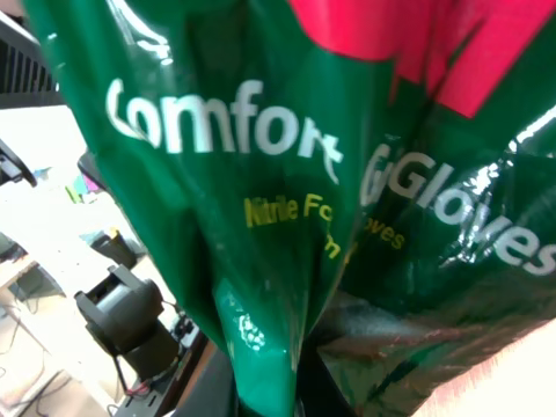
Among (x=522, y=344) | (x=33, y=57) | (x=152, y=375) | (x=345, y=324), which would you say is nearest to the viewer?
(x=345, y=324)

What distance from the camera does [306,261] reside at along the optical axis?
0.071 m

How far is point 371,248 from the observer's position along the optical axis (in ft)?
0.273

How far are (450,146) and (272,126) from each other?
0.108ft

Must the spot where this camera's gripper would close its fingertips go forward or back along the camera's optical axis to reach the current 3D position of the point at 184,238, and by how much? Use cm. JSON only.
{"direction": "back", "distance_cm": 3.1}

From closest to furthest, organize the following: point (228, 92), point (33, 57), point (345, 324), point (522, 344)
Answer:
point (228, 92) → point (345, 324) → point (33, 57) → point (522, 344)

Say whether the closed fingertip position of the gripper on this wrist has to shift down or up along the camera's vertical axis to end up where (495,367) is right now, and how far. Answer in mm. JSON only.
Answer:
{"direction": "down", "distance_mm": 104}

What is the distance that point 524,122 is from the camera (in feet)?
0.211

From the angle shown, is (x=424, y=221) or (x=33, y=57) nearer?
(x=424, y=221)

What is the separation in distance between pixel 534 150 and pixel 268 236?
0.157 ft

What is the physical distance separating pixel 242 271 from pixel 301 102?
0.030 meters

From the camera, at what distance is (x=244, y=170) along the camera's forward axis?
6.2cm

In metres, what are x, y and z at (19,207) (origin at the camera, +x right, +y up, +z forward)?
(-0.320, 0.001, 0.452)

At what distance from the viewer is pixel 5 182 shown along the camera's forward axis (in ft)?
1.532

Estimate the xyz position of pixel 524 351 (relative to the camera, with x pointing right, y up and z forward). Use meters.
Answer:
(0.214, -0.124, 0.330)

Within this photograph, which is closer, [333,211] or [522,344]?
[333,211]

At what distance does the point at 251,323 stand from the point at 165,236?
21 millimetres

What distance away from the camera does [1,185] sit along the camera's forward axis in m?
0.463

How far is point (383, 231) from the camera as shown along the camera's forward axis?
8.0cm

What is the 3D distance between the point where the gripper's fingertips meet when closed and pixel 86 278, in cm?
39.3

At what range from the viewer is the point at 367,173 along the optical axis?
67 millimetres

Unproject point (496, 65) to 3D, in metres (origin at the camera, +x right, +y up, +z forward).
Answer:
(0.035, 0.023, 0.061)

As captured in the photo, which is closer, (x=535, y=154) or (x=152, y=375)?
(x=535, y=154)

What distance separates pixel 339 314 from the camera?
0.089m

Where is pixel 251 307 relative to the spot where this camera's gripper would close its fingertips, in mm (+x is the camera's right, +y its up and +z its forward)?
(-2, 17, -30)

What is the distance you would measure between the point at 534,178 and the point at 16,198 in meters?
0.542
